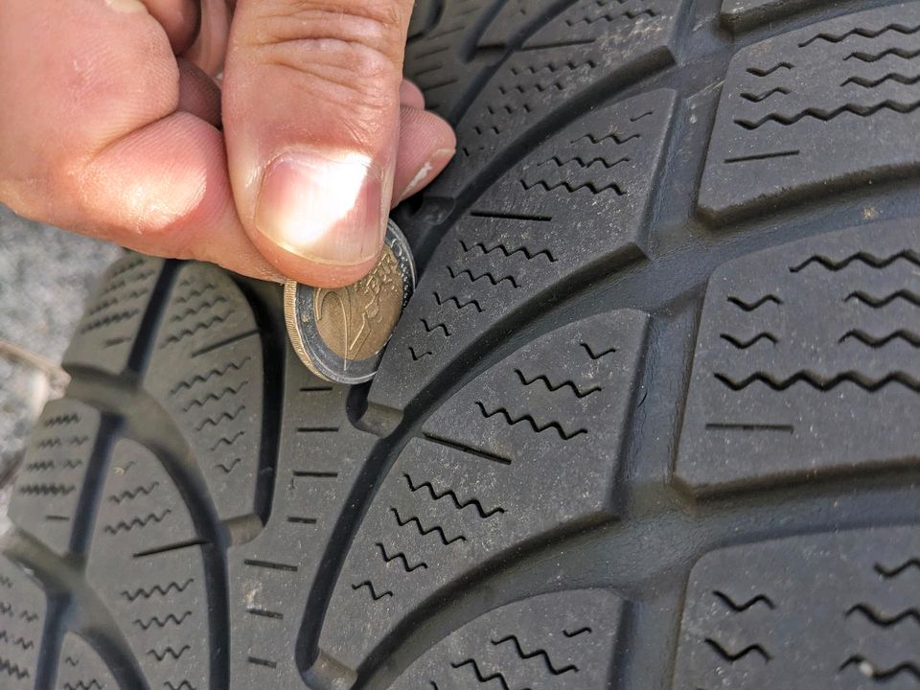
How far does the camera sit from the coin inner disc? Answer: 19.8 centimeters.
How far does the camera sit from the tread block at column 490, row 475? Answer: 17.7 centimeters.
How far does the camera sit from the coin outer ring? Answer: 19.3 centimeters.
How far does the camera sit from the coin held in tread groove? Answer: 19.7 centimeters.
How far does the camera sit from the spot at column 714, row 194? Answer: 17.7 centimeters.
